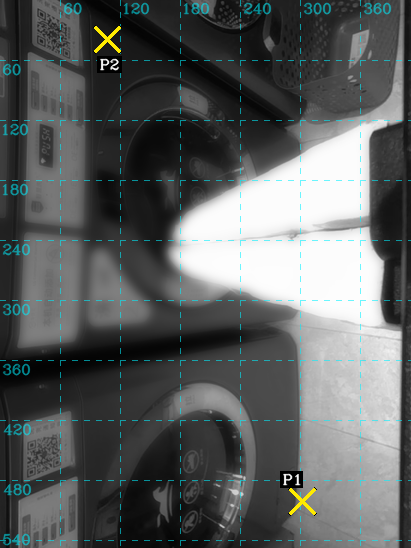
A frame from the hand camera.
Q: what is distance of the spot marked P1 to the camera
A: roughly 1.341 m
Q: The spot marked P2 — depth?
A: roughly 0.752 m
